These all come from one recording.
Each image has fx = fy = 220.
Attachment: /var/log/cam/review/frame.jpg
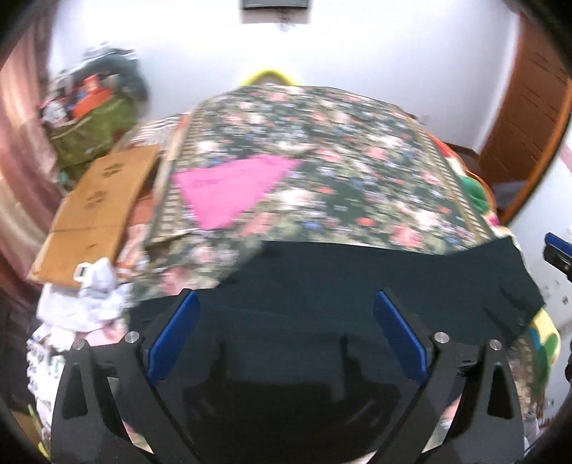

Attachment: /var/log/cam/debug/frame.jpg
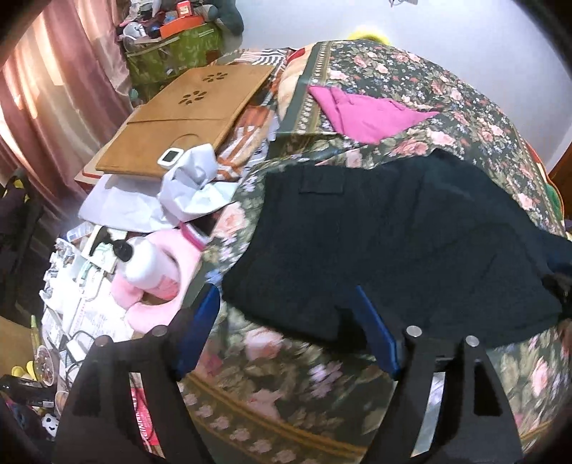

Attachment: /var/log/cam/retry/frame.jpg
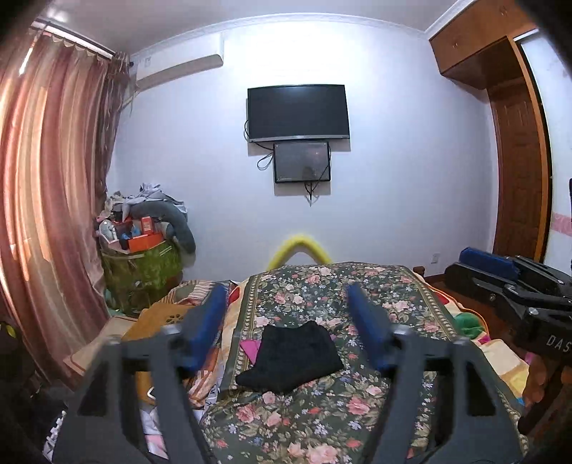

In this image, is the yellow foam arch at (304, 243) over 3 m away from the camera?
No.
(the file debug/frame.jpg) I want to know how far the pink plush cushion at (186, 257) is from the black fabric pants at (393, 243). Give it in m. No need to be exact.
0.29
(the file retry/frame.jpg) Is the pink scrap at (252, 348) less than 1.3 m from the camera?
Yes.
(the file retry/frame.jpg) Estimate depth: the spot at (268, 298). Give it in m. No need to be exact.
0.81
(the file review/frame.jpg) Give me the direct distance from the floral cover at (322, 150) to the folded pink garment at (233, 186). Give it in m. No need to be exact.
0.20
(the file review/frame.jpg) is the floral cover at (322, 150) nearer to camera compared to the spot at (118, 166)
Yes.
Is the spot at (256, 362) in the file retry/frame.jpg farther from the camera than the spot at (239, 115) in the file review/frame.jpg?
No.
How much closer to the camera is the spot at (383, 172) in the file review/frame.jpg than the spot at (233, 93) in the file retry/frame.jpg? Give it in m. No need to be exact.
0.97
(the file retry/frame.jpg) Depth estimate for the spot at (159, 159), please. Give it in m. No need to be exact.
1.54
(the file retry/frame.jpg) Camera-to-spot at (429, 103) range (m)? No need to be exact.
1.38
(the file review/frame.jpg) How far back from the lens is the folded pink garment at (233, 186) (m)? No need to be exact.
0.44
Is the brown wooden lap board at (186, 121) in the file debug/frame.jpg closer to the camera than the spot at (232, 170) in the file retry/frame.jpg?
Yes.
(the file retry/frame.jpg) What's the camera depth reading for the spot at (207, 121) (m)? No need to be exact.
1.48
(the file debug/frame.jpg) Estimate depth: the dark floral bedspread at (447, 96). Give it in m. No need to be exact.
0.44
